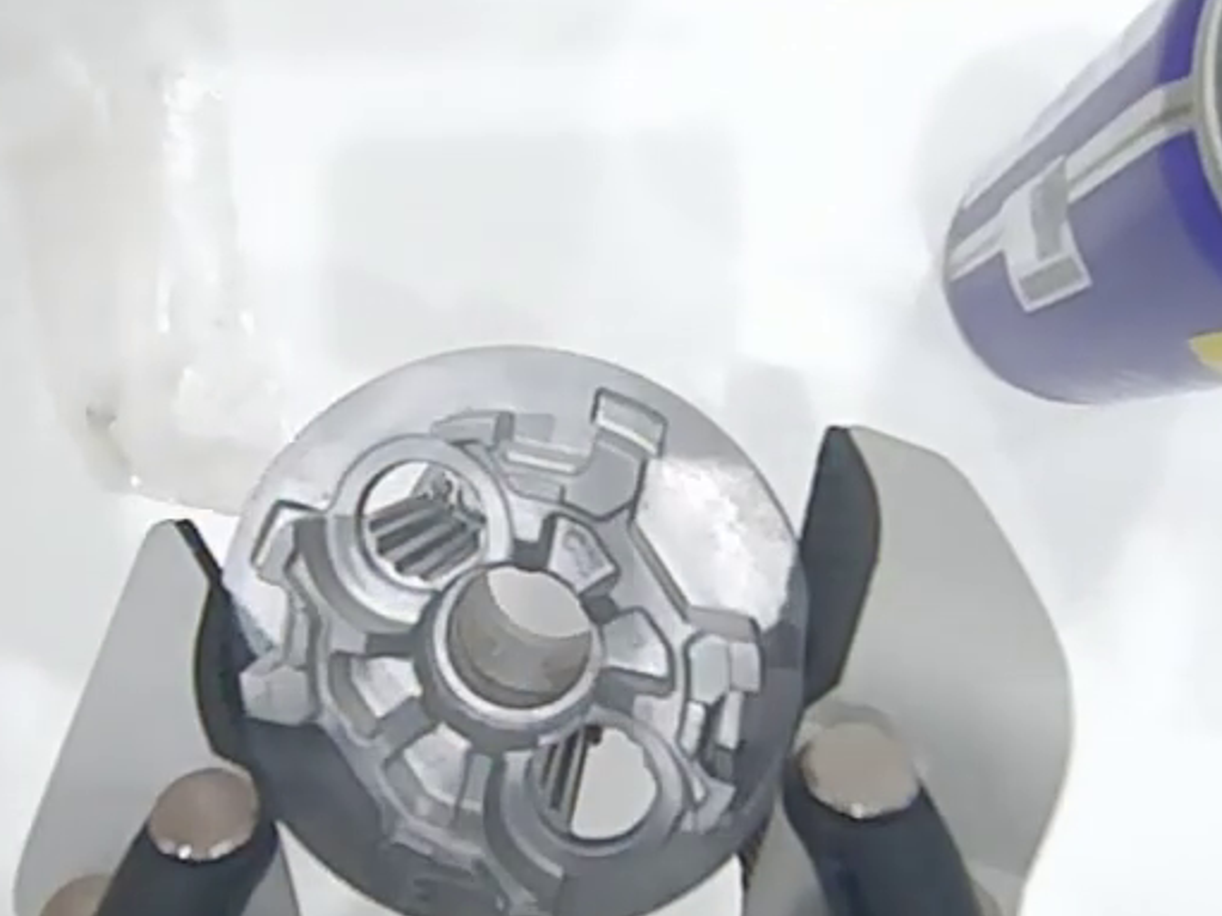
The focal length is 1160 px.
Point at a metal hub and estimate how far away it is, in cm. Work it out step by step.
Location: (515, 589)
Endpoints: (245, 674), (801, 609)
Size in pixels = √((801 − 245)² + (674 − 609)²) = 560 px
Physical size ≈ 4.9 cm
Distance = focal length × physical size ÷ size in pixels = 1160 × 4.9 ÷ 560 = 10.2 cm
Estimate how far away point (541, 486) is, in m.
0.103
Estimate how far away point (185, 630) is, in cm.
10.2
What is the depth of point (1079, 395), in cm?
17.2
